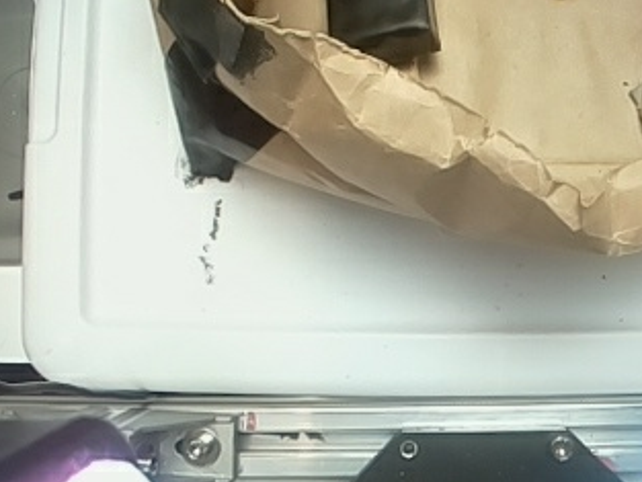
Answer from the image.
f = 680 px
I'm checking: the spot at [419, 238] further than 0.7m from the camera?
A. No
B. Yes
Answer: A
